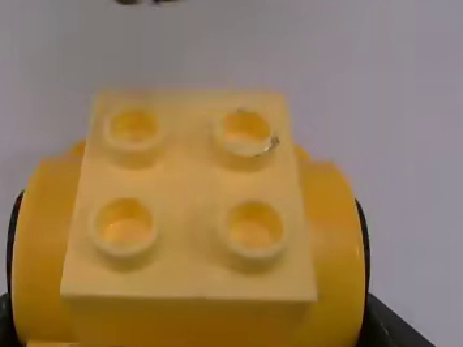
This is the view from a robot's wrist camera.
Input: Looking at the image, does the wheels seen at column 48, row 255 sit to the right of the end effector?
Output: No.
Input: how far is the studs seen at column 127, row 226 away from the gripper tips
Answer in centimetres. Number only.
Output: 3.4
